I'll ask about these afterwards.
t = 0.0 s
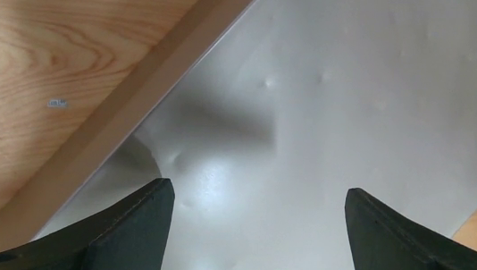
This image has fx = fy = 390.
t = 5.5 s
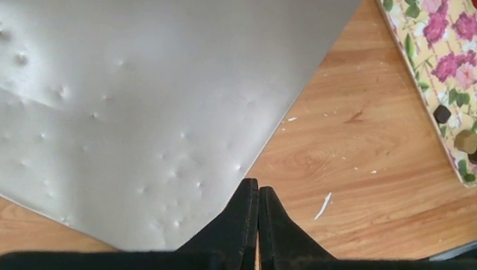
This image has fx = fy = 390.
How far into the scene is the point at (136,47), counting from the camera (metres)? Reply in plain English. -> It's roughly 0.244m from the lens.
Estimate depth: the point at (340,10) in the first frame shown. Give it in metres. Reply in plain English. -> Roughly 0.161m.
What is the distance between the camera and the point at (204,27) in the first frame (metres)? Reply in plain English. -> Roughly 0.161m from the viewpoint.
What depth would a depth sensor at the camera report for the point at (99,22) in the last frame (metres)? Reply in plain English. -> The point at (99,22) in the last frame sits about 0.235m away.
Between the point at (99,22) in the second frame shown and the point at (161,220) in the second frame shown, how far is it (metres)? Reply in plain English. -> It comes to 0.134m.
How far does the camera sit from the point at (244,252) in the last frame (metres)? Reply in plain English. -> Approximately 0.080m.
